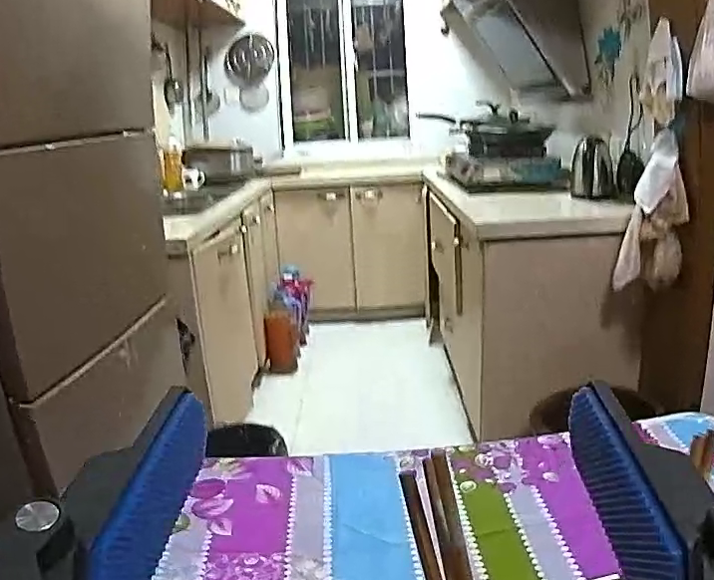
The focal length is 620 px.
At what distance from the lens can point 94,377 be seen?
0.921m

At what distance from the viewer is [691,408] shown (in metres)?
1.492

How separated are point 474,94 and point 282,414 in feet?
6.538

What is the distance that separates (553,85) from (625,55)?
0.545 meters

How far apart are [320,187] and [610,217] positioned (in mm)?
1727

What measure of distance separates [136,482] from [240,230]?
2.245m

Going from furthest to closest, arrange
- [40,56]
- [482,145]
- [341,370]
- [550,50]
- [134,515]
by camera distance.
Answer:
[341,370] → [482,145] → [550,50] → [40,56] → [134,515]

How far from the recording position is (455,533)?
272mm

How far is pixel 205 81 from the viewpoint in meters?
3.251

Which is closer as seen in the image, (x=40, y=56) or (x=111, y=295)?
(x=40, y=56)

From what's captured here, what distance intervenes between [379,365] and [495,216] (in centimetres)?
118.7

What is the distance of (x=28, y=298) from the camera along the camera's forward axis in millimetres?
760

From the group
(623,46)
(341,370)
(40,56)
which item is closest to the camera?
(40,56)

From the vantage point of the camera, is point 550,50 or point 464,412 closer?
point 550,50

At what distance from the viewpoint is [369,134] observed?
3531 mm

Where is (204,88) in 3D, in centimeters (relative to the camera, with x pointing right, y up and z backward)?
(-86.9, 112.1, -326.2)

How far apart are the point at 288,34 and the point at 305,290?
5.012ft

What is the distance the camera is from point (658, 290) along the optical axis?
1.458 meters

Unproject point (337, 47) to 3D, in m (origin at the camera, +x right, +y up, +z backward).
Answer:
(-0.121, 1.403, -3.374)

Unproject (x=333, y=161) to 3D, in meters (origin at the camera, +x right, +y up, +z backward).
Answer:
(-0.134, 0.717, -3.403)

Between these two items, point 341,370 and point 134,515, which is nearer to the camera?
point 134,515

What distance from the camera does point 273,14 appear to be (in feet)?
10.598

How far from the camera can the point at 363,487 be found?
61.7 cm
